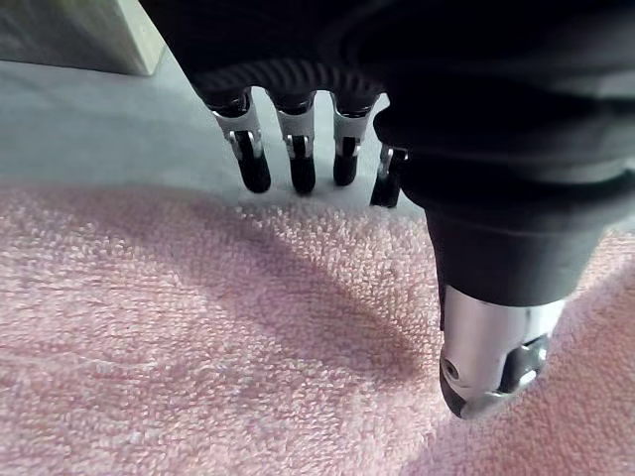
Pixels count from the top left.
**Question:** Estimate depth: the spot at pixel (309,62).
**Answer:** 7.3cm

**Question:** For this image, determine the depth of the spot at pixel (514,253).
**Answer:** 6.2cm

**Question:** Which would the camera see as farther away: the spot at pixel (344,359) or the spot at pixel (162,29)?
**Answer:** the spot at pixel (344,359)

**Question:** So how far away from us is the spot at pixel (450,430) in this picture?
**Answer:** 11.1cm

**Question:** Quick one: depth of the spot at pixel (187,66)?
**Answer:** 8.4cm

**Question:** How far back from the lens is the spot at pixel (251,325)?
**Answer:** 11.0cm

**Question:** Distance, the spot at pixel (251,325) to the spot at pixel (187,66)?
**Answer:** 8.4cm

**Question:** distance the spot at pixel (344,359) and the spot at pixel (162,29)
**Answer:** 11.2cm

